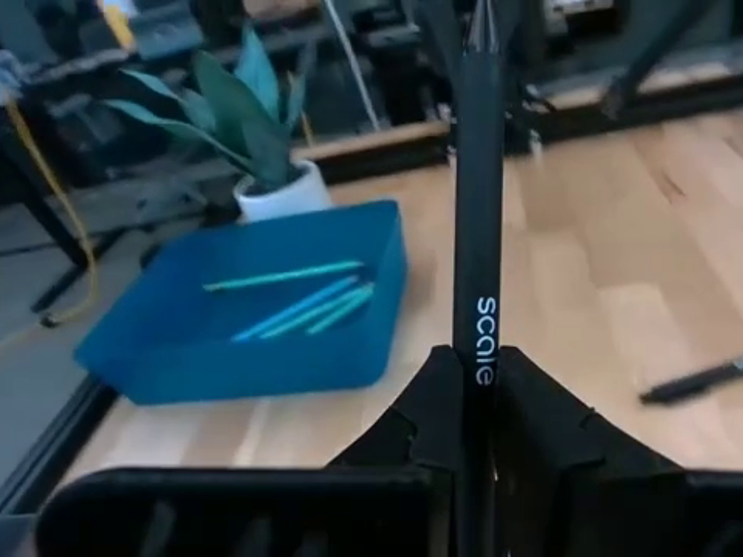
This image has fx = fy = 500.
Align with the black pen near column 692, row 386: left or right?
right

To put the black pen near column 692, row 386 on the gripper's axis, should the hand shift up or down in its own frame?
down

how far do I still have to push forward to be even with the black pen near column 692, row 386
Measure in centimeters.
around 18.1 cm

